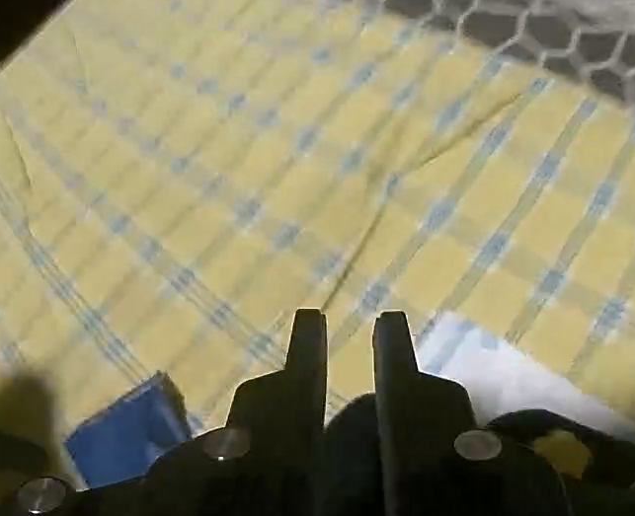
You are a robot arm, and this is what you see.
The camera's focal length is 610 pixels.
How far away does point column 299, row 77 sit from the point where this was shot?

325mm.

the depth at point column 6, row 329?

297mm.

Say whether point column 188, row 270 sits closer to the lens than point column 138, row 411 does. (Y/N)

N.

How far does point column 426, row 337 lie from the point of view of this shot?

240mm.

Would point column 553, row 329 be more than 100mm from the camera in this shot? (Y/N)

Y.

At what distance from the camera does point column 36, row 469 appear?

248mm.

